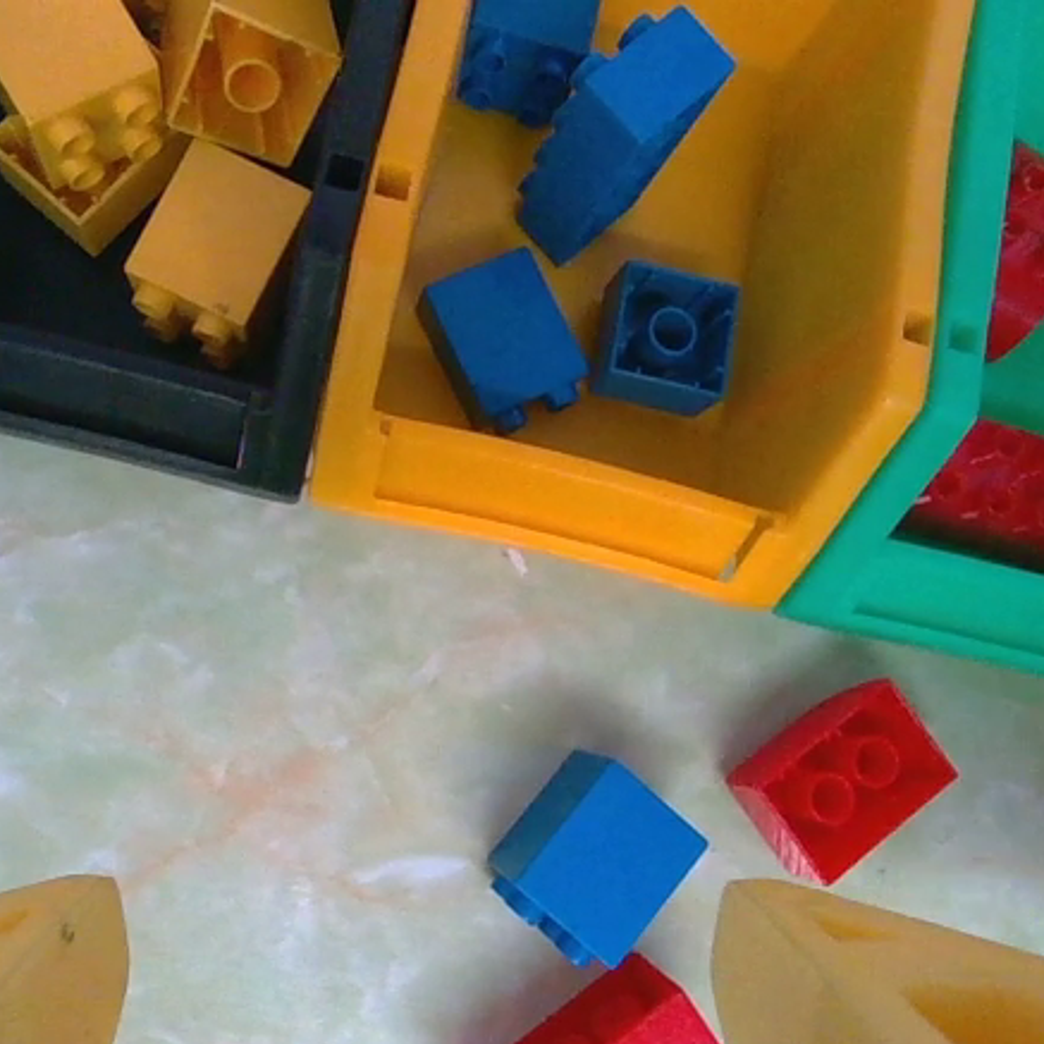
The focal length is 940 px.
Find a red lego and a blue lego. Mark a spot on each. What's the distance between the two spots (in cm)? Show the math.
Red lego: pixel (856, 765), depth ≈ 24.6 cm
Blue lego: pixel (596, 854), depth ≈ 22.2 cm
Difference in the image plane ≈ 7.5 cm
Depth difference = 24.6 − 22.2 = 2.4 cm
Total distance = √(difference in the image plane² + depth difference²) = √(7.5² + 2.4²) = 7.9 cm
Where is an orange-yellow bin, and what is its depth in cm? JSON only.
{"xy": [803, 189], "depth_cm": 24.9}
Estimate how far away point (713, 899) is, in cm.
25.6
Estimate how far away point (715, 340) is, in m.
0.250
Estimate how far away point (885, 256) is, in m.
0.203
